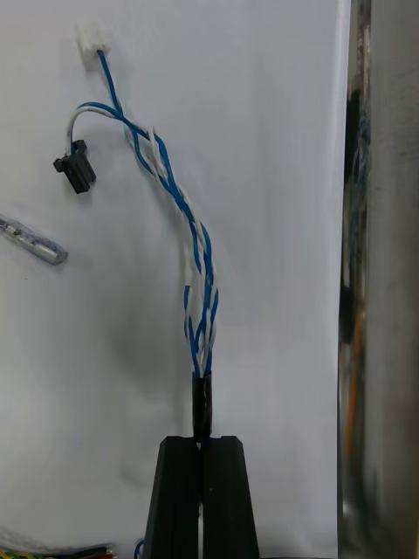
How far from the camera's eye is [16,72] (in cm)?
8.6

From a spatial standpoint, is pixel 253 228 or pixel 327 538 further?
pixel 327 538

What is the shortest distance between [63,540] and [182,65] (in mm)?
173

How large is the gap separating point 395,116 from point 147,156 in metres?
0.066

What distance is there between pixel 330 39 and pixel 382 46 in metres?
0.013

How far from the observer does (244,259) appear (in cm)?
10.7

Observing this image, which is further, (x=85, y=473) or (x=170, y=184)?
(x=85, y=473)

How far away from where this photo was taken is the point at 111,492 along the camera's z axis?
0.130 metres

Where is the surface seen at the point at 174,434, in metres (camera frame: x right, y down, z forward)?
(-0.010, 0.056, 0.124)

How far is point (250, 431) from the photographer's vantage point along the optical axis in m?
0.127

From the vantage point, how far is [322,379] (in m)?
0.123

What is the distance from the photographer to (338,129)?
0.321 feet

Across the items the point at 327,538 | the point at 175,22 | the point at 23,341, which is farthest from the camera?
the point at 327,538

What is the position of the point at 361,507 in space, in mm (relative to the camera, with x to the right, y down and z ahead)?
(61, 87, 130)

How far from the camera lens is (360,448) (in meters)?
0.124

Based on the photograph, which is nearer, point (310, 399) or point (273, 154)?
point (273, 154)

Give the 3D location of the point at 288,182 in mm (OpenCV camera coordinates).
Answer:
(25, -28, 101)

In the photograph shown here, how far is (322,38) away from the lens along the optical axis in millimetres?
90

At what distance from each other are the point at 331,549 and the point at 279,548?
0.025 metres

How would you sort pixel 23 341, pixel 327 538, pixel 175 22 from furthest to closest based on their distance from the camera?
pixel 327 538 → pixel 23 341 → pixel 175 22

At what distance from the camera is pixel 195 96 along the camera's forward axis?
3.60 inches

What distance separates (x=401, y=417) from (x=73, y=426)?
10.8cm

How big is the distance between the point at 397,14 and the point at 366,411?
0.383 ft
